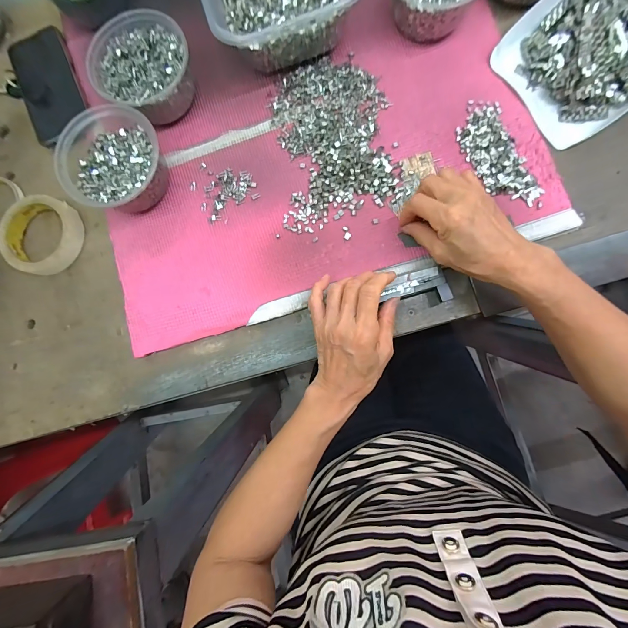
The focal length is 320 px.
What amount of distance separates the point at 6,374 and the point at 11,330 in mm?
55

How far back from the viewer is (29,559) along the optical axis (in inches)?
16.80

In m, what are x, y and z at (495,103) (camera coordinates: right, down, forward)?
(0.210, -0.245, 0.371)

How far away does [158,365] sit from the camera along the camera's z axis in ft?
1.27

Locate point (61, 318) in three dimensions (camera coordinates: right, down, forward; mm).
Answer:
(-321, 5, 407)

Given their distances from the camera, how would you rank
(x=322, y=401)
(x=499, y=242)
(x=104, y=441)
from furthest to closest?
1. (x=104, y=441)
2. (x=322, y=401)
3. (x=499, y=242)

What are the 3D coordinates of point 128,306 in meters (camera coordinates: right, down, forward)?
(-0.226, -0.009, 0.388)

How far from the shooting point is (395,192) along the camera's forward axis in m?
0.37

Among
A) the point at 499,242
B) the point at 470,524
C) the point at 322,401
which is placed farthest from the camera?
the point at 322,401

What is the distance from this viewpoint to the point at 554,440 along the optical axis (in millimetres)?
944

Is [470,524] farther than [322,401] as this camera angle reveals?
No

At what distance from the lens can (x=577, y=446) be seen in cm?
90.2

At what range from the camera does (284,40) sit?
1.156ft

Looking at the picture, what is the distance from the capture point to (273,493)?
31.6cm

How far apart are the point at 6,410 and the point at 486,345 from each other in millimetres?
969

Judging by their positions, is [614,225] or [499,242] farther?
[614,225]

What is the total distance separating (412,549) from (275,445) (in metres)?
0.15

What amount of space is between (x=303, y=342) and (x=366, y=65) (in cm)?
34.5

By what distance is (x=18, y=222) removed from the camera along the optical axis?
1.348 feet

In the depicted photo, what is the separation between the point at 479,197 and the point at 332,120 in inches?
8.02

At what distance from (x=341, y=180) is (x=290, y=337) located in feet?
0.64

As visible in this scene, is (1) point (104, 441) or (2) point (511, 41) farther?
(1) point (104, 441)

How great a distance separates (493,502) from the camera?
0.29 metres
